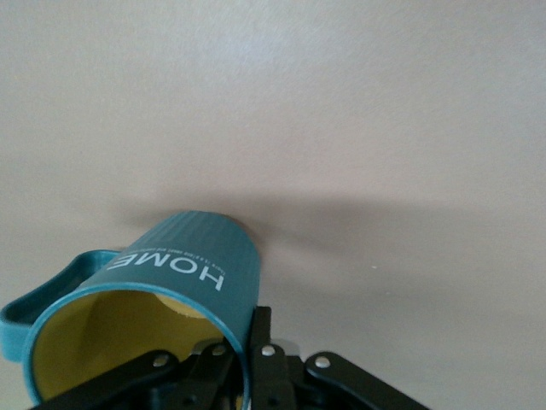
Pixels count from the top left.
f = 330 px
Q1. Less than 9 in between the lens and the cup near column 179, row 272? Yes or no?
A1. yes

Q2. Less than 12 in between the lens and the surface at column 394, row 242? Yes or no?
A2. yes

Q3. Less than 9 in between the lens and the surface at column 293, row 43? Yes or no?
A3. yes

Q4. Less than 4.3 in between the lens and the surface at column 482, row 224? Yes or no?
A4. no

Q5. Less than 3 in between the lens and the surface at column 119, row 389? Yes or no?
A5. no

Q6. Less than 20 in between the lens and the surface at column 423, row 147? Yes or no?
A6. yes

